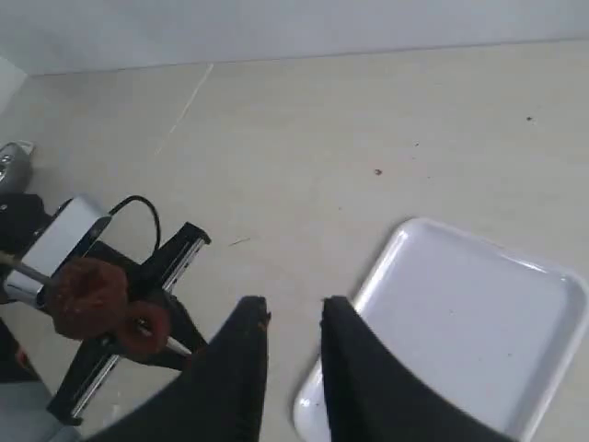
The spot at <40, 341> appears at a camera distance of 0.85 m.
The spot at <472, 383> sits 0.40 m from the camera.
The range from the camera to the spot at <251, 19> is 0.79 m.
